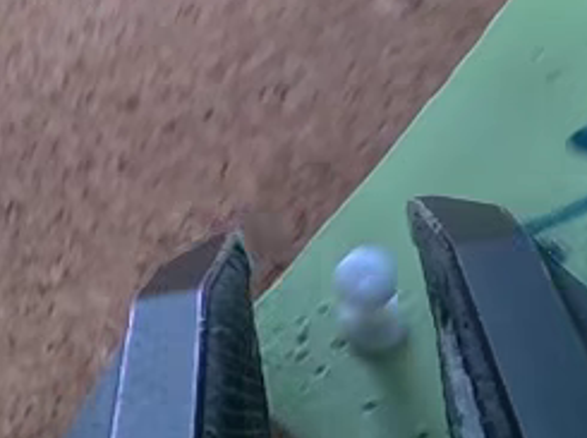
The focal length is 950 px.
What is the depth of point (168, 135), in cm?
13.6
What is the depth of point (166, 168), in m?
0.13
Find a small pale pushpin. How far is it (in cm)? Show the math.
Location: (370, 319)
Edge pixels: (358, 247), (377, 353)
Size in pixels = sqrt((377 - 358)**2 + (353 - 247)**2) = 108 px
Real size ~ 1.3 cm
Distance = focal length * real size / size in pixels = 950 * 1.3 / 108 = 11.4 cm
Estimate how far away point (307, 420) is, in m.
0.12
